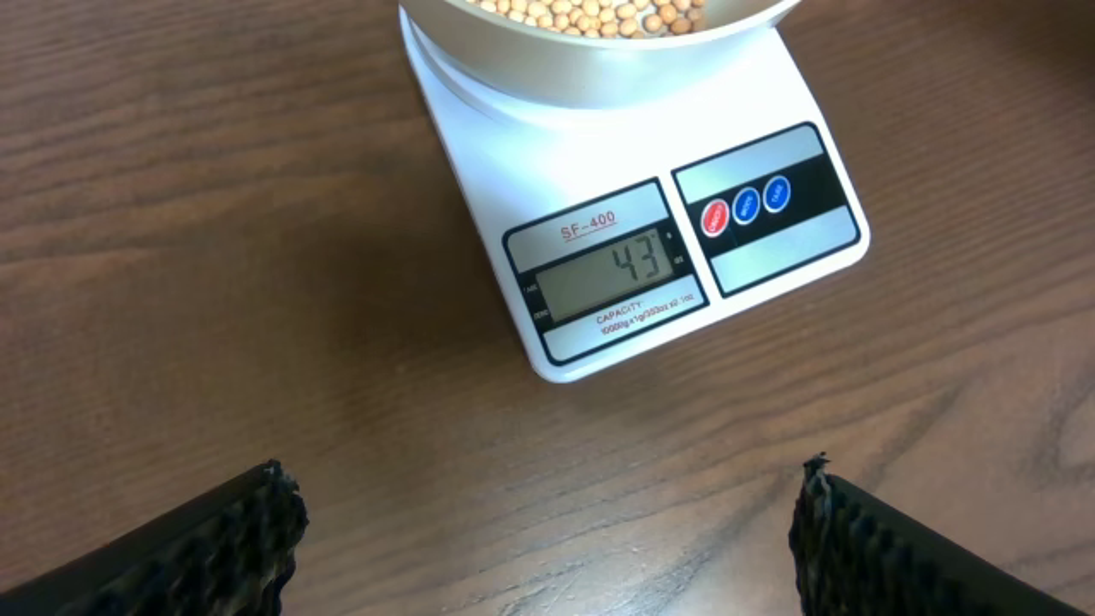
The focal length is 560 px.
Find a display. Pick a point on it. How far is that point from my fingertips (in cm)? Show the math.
Where the fingertips would meet: at (547, 505), depth ≈ 9.5 cm
Display: at (625, 266), depth ≈ 21.7 cm
Forward = object depth - fingertip depth = 21.7 - 9.5 = 12.2 cm
Right of the fingertips ≈ 2.9 cm
Down from the fingertips ≈ -5.0 cm
Distance = √(forward² + right² + down²) = √(12.2² + 2.9² + (-5.0)²) = 13.5 cm
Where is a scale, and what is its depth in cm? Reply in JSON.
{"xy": [668, 207], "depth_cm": 22.1}
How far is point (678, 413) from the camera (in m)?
0.224
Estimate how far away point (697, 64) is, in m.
0.162
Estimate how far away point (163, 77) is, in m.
0.239
